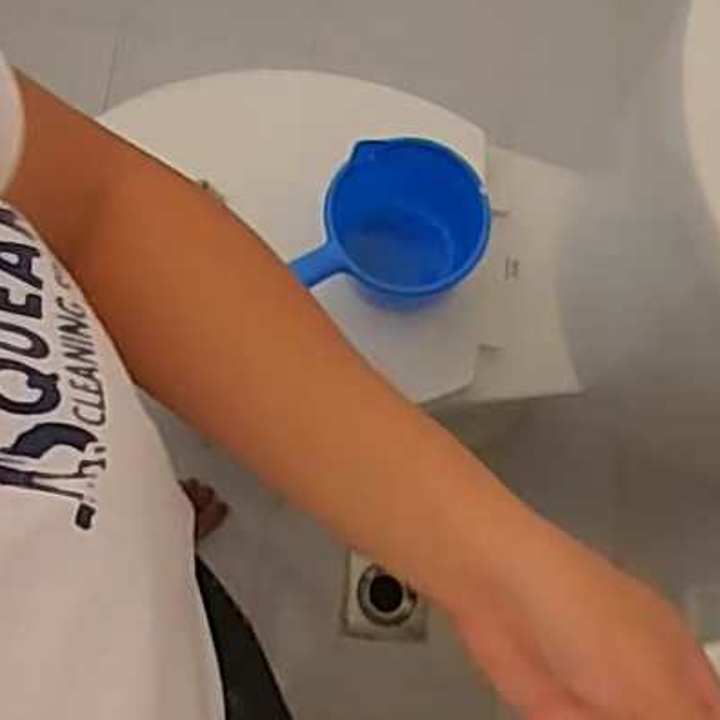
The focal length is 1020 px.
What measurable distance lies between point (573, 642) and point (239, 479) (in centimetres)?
103.9

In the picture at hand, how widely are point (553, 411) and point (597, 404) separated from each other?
0.04m

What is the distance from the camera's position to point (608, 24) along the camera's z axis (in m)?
1.60

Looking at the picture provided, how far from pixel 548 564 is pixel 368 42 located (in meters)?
1.37

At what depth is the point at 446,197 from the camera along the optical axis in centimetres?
88.5

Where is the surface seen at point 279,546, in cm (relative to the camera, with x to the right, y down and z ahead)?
(-10.9, 23.6, 138.1)

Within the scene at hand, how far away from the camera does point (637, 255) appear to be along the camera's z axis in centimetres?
98.1

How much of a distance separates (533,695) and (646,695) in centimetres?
4.6

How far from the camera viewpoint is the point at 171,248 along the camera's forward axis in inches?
14.58

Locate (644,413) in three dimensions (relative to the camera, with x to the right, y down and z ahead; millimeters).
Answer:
(259, 44, 984)

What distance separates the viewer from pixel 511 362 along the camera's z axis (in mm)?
1024

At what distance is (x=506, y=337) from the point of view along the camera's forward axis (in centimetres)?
102.8

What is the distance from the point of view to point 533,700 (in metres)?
0.41

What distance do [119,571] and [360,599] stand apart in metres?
1.12

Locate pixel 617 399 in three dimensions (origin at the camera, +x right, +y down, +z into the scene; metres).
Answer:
(0.238, 0.031, 0.997)

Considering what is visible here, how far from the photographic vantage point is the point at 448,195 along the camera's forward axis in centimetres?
88.4

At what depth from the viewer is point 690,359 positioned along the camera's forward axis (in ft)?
3.19
